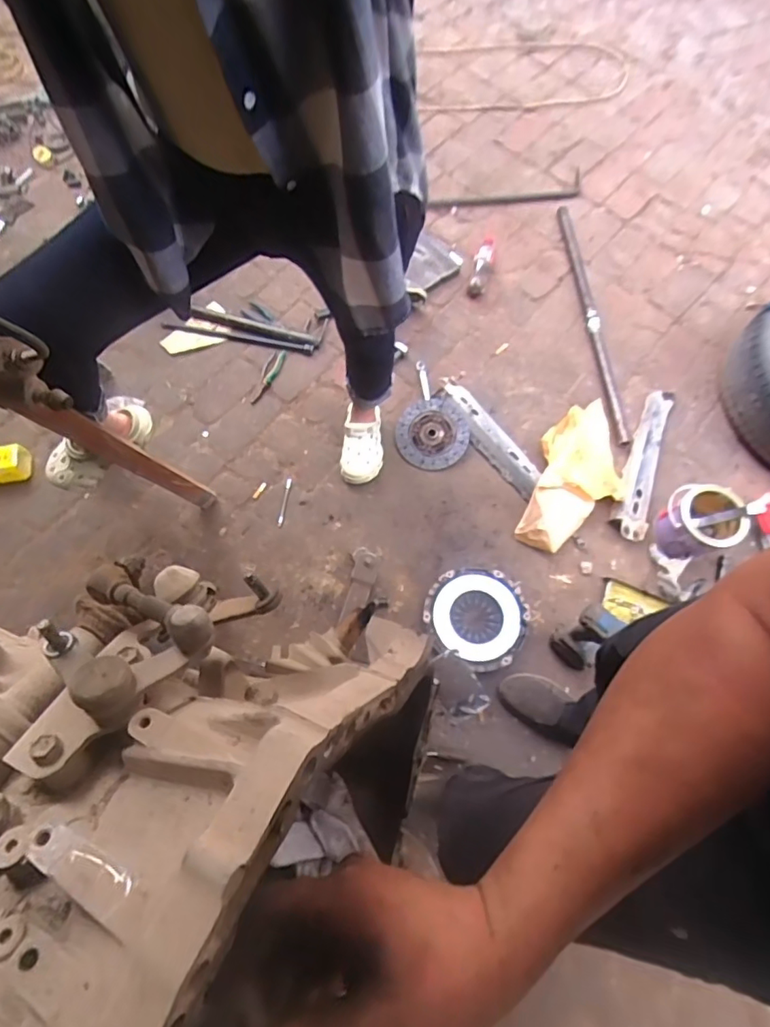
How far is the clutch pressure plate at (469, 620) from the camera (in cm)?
133.3
